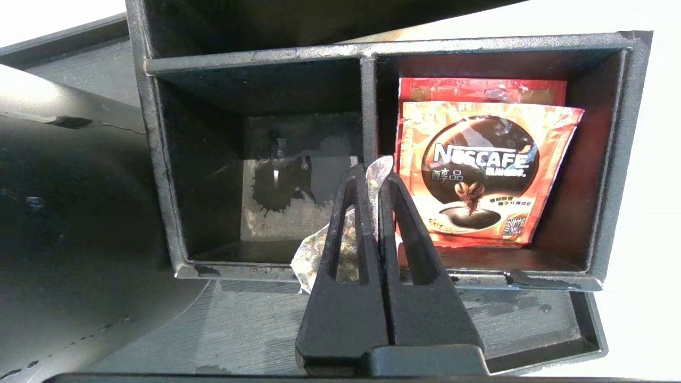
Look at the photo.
Judging by eye, the spot at (x=221, y=125) is 17 centimeters from the camera.
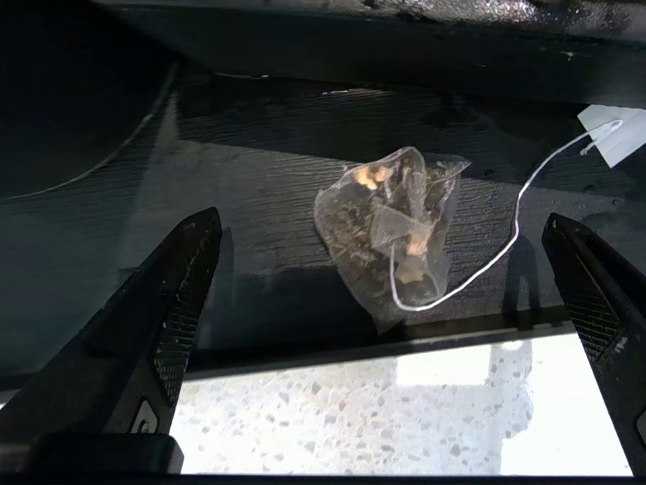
Judging by eye, the tea bag at pixel (x=390, y=233) is 13 centimeters from the camera.
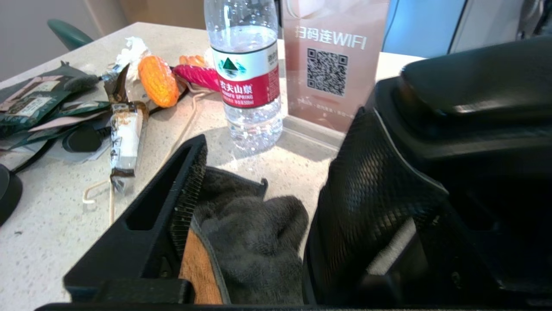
Judging by eye, the WiFi sign at pixel (x=332, y=65) is 29 centimeters from the camera.
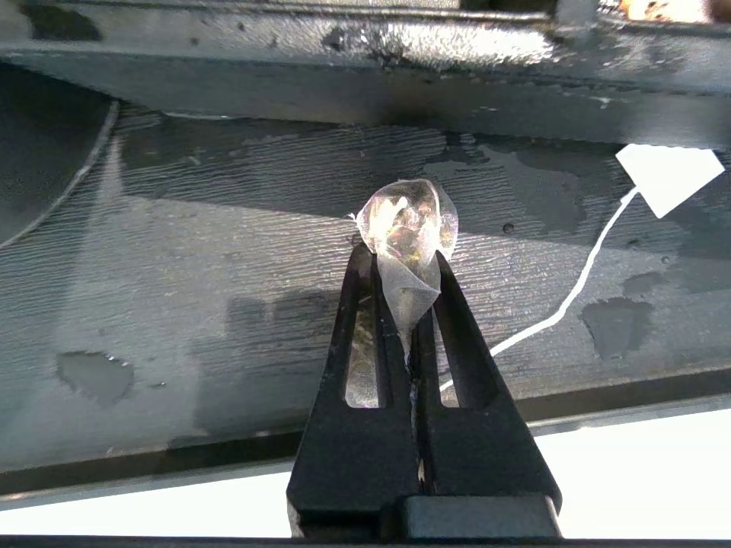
Judging by eye, the black tray at pixel (x=170, y=304) is 13 centimeters from the camera.
